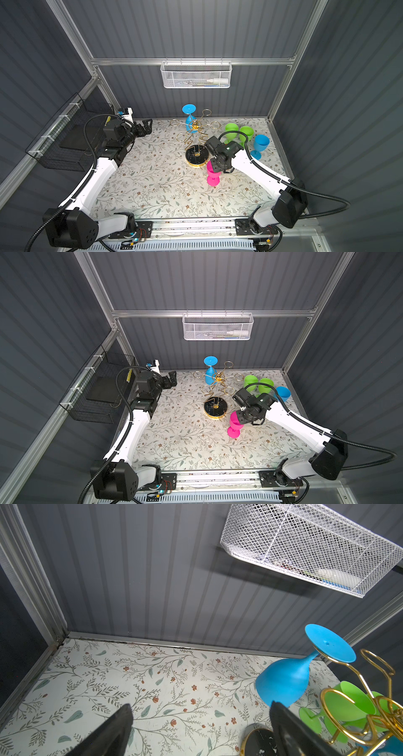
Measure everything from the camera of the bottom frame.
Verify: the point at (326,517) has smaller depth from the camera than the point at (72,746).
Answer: No.
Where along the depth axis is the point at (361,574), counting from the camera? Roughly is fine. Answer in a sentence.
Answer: Its depth is about 353 mm.
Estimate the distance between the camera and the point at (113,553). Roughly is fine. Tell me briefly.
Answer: Roughly 349 mm.
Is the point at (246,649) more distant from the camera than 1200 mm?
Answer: No.
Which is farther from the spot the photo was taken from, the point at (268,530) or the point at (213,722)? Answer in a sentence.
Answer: The point at (213,722) is further away.
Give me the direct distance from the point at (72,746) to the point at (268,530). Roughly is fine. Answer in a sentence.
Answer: I get 566 mm.
